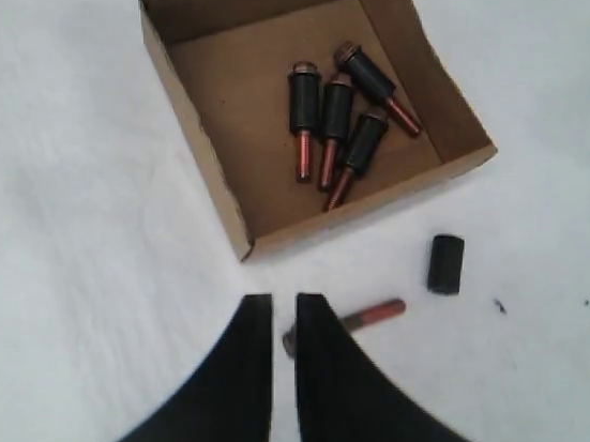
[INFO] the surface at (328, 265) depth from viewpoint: 309 mm
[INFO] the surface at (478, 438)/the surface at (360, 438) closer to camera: The surface at (360, 438)
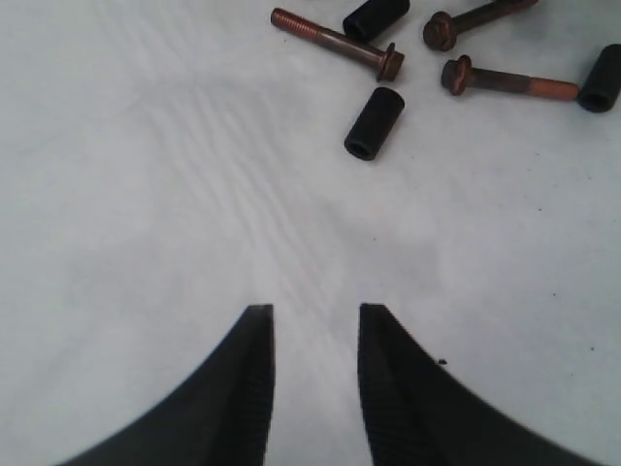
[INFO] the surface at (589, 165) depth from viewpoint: 253 mm
